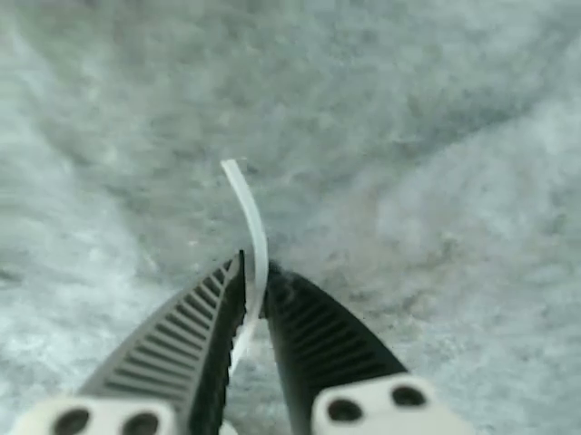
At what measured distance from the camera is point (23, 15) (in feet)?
0.320

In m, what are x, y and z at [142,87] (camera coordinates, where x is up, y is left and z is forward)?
(0.033, 0.036, 0.102)

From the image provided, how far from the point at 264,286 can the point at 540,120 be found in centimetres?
8.4

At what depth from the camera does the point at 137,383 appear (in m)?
0.082

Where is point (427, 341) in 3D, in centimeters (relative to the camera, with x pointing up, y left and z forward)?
(-3.9, -4.4, 13.1)

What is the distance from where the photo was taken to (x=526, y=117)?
0.100m

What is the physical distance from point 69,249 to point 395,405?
0.101 m

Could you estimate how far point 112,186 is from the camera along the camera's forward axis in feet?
0.374

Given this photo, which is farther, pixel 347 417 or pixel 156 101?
pixel 156 101

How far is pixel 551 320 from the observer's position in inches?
4.96

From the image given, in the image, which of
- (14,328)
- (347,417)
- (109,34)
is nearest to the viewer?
(347,417)

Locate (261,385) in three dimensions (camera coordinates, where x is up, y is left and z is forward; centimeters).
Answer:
(-5.7, 0.9, 14.2)

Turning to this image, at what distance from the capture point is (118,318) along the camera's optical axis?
133 millimetres

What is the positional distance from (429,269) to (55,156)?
109mm

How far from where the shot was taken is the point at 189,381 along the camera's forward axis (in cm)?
8.4

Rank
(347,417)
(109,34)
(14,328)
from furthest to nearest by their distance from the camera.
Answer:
1. (14,328)
2. (109,34)
3. (347,417)

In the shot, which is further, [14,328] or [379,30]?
[14,328]

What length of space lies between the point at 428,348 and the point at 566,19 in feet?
0.320

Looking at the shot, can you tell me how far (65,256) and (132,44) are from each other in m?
0.066

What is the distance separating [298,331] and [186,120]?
6.0 centimetres

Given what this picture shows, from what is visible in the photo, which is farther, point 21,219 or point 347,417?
point 21,219

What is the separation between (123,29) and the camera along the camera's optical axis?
9.6 cm

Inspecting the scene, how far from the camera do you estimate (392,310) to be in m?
0.127
